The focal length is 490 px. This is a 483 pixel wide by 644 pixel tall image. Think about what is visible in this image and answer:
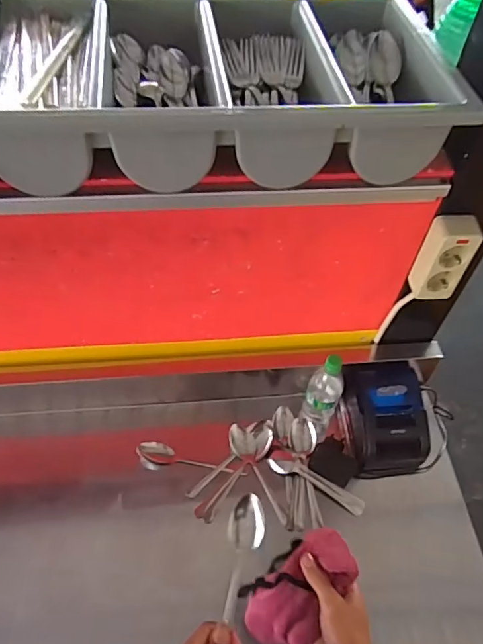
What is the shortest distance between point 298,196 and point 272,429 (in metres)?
0.392

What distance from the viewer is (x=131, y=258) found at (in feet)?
2.153

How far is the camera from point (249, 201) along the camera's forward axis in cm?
57.1

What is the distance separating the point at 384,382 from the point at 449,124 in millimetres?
401

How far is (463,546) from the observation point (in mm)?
713

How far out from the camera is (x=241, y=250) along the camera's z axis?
2.173 feet

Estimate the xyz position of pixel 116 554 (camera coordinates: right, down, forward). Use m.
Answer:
(-0.187, 0.349, 0.694)

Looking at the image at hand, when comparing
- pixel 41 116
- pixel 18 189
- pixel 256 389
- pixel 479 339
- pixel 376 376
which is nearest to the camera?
pixel 41 116

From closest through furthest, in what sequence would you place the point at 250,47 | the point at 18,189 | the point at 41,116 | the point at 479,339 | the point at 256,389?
the point at 41,116 → the point at 18,189 → the point at 250,47 → the point at 256,389 → the point at 479,339

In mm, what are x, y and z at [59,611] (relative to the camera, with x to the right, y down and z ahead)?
(-256, 407, 641)

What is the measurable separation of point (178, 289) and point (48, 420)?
0.322 meters

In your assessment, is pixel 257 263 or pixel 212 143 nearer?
pixel 212 143

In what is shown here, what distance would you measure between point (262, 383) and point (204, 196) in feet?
1.449

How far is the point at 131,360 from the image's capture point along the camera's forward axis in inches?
31.40

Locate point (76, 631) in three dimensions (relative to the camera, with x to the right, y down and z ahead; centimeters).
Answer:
(-22.7, 42.6, 62.3)

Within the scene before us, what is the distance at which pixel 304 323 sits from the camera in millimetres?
782

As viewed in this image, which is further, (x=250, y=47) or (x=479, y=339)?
(x=479, y=339)

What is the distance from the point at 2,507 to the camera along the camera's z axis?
0.736m

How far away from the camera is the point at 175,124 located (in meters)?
0.479

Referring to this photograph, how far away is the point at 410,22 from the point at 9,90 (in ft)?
1.451

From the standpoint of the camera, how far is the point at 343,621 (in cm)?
45.1

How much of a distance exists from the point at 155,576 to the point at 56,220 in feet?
1.635
